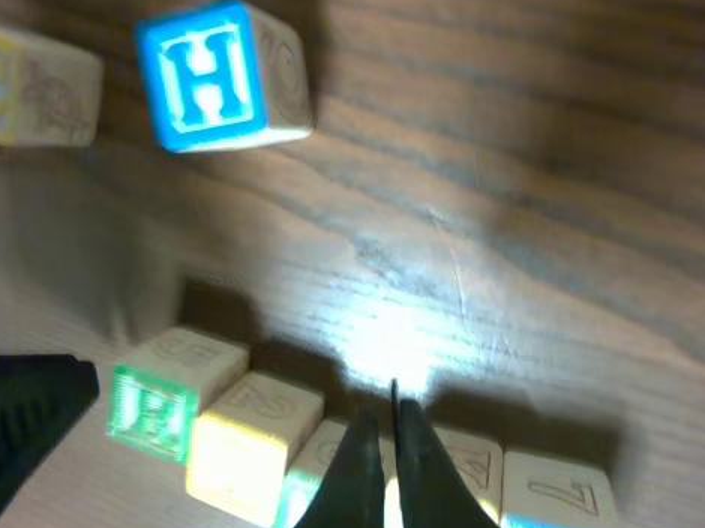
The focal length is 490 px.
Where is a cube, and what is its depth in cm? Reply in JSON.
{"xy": [219, 53], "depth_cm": 11.6}
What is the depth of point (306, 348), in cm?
16.4
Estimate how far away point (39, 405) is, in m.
0.16
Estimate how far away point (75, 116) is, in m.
0.16
